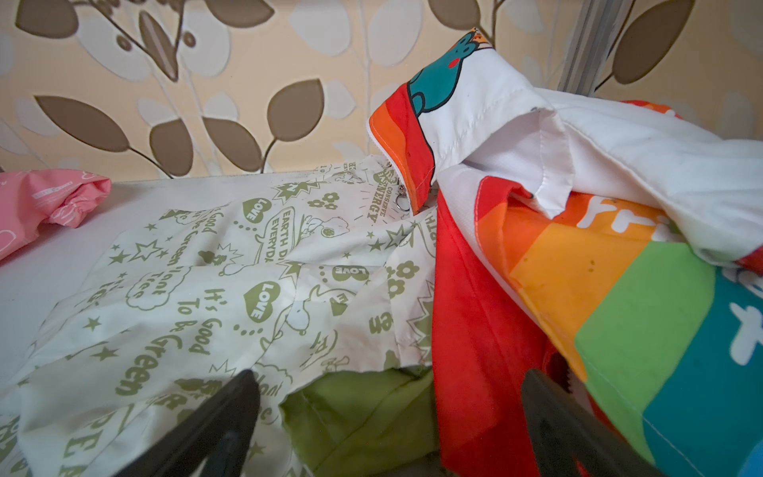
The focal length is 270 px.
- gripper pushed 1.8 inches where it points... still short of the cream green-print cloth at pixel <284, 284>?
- yes
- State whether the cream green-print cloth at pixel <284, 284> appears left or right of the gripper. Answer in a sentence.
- For alignment with the cream green-print cloth at pixel <284, 284>, the direction of travel is left.
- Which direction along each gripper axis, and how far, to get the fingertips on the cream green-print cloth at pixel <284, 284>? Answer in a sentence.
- The hand-frame displacement from the fingertips to the cream green-print cloth at pixel <284, 284> is 3.0 inches to the left, 1.6 inches down and 4.2 inches forward.
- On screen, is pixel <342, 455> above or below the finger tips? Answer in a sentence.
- Pixel <342, 455> appears below the finger tips in the shot.
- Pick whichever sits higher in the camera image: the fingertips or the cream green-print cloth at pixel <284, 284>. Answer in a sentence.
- The cream green-print cloth at pixel <284, 284> is higher in the camera image.
